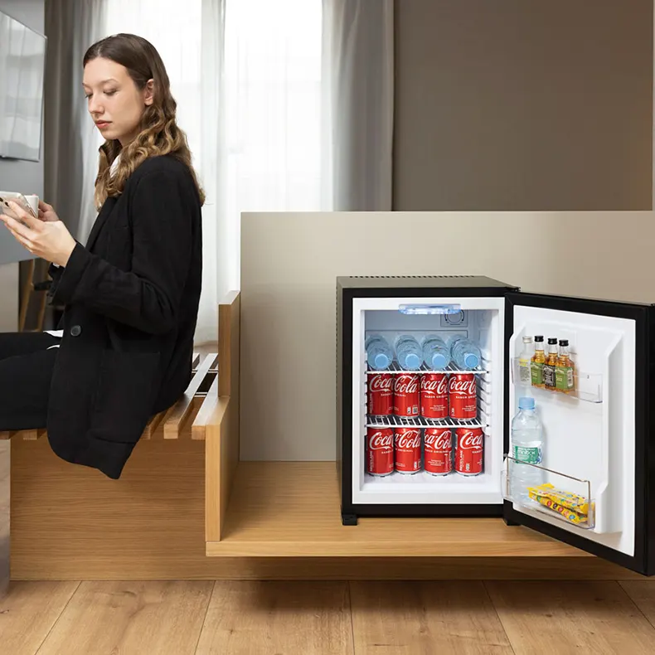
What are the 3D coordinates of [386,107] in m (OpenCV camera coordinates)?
(0.42, -1.56, 5.94)

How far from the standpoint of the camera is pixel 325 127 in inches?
238

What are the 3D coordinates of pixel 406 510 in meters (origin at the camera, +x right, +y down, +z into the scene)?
(0.19, 0.45, 2.05)

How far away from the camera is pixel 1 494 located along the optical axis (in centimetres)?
280

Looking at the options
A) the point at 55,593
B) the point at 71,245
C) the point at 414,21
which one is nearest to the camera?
the point at 71,245

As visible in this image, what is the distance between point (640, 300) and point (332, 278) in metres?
0.90

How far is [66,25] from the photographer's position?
596cm

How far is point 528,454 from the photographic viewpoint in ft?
6.37

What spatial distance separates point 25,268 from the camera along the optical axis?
587cm

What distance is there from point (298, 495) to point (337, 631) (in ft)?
1.33

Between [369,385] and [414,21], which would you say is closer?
[369,385]

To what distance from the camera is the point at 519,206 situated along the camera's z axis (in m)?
6.16

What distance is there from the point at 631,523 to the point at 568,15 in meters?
5.10

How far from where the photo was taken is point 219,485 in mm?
1860

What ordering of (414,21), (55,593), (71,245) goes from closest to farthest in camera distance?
(71,245) → (55,593) → (414,21)

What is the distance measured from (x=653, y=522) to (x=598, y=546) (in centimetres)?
14

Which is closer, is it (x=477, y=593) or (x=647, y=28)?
(x=477, y=593)

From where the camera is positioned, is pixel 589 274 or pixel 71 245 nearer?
pixel 71 245

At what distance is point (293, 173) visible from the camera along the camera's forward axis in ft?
20.0

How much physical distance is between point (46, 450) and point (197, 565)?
19.4 inches

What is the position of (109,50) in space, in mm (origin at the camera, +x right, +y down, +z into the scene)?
(-486, -615, 1870)

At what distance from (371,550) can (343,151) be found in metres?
4.48

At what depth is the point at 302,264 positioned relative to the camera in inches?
96.8
